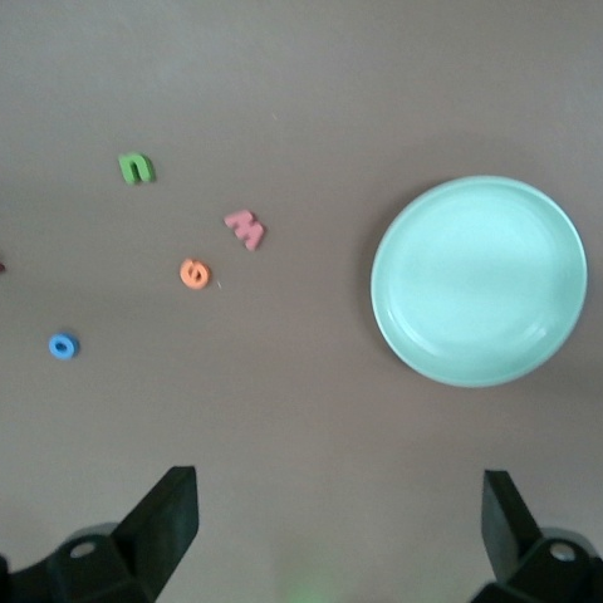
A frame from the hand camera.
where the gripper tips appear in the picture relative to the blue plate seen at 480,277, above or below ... below
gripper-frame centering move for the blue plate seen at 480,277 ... 11 cm right, then 5 cm up
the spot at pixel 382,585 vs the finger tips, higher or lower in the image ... lower
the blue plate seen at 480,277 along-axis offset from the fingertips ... 31 cm
